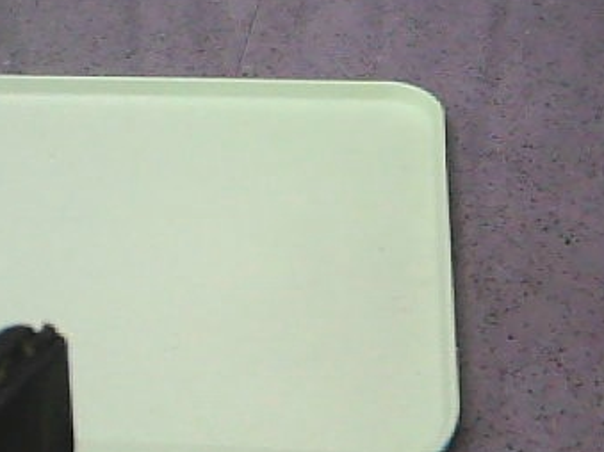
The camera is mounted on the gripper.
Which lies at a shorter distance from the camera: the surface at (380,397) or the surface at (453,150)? The surface at (380,397)
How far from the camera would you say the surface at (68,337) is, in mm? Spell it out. Three hundred eighty-six millimetres
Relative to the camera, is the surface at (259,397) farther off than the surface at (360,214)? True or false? False
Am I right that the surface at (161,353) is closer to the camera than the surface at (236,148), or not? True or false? True
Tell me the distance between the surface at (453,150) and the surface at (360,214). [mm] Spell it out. Seventy-six millimetres
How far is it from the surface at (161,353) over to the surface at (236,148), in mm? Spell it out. One hundred forty-two millimetres
